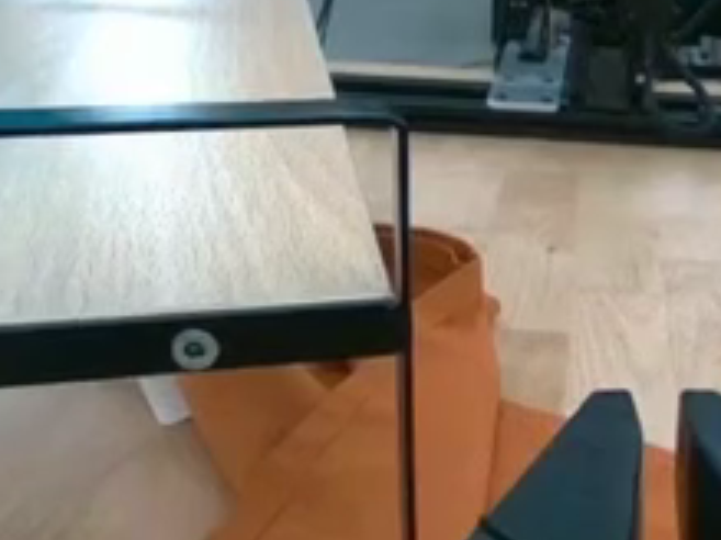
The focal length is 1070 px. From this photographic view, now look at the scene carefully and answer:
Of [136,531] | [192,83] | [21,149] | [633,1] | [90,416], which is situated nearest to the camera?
[21,149]

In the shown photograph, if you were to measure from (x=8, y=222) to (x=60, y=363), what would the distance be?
5.6cm

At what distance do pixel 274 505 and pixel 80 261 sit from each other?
17.4 cm

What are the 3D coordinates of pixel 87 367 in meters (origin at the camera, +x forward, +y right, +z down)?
(0.187, -0.044, 0.016)

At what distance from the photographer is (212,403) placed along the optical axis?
1.365 feet

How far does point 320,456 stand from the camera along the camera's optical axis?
1.244ft

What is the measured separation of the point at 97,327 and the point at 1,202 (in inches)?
2.75

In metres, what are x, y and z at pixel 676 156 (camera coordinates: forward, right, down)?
(0.709, 0.217, -0.078)

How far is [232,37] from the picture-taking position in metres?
0.378

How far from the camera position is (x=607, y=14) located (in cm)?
71.6

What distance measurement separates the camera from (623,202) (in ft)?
2.064

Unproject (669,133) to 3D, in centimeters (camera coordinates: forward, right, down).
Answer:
(72.7, 21.8, -9.7)

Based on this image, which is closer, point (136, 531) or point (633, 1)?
point (136, 531)

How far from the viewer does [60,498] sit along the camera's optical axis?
393mm

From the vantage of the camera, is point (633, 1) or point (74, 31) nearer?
point (74, 31)

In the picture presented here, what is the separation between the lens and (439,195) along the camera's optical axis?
649 millimetres

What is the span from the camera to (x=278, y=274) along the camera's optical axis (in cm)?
20.0

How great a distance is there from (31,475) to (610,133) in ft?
1.544

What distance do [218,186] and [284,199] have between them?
1.9 centimetres

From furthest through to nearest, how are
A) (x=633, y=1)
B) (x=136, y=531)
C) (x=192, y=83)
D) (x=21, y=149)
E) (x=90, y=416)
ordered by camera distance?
(x=633, y=1)
(x=90, y=416)
(x=136, y=531)
(x=192, y=83)
(x=21, y=149)

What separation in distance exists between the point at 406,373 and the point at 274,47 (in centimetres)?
19.4

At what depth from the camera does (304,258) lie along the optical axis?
205mm
